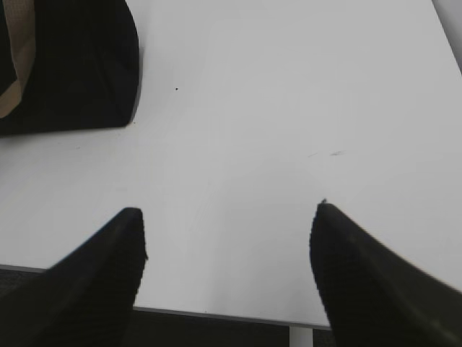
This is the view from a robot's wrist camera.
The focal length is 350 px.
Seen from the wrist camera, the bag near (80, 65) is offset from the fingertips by 14.7 centimetres to the left.
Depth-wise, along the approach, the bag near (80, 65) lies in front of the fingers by 27.6 centimetres.
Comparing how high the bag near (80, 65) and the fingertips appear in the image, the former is higher.
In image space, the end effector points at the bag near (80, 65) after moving up.
